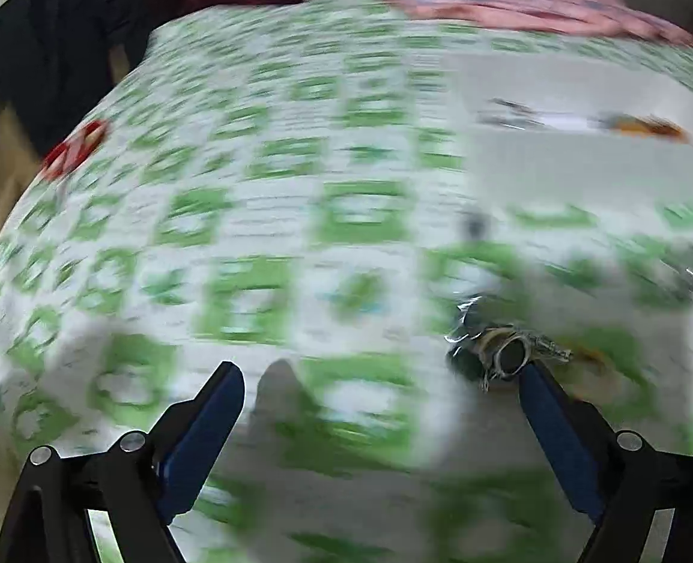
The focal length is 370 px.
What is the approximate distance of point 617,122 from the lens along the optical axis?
0.18 m

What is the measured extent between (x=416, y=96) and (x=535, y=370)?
0.21 metres

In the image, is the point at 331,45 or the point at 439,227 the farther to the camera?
the point at 331,45

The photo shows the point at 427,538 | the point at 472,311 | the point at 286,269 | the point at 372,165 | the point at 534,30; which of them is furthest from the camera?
the point at 534,30

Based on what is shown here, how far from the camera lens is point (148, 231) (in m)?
0.19

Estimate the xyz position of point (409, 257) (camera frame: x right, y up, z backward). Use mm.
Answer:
(26, 10, -152)

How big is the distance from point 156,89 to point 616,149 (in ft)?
1.41

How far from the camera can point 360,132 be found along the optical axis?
0.693 ft

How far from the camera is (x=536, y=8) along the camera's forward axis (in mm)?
322

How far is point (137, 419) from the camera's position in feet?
0.41

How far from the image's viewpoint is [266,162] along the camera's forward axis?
8.09 inches

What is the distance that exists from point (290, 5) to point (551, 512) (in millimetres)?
617

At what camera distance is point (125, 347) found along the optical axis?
0.14 metres

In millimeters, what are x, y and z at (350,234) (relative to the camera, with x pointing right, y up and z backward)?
(2, 21, -164)

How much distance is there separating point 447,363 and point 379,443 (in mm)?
37

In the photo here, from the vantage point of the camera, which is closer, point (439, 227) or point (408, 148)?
point (439, 227)

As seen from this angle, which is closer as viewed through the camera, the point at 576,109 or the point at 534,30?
the point at 576,109

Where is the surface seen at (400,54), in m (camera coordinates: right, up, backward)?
(0.044, 0.202, -0.283)

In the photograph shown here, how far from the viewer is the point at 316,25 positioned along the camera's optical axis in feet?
1.21

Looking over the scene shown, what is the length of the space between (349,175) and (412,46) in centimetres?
20.6

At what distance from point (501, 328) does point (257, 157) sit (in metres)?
0.17

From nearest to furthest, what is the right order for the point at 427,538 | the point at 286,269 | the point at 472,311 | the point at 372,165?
the point at 427,538 < the point at 472,311 < the point at 286,269 < the point at 372,165

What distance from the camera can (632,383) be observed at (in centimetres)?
10.3
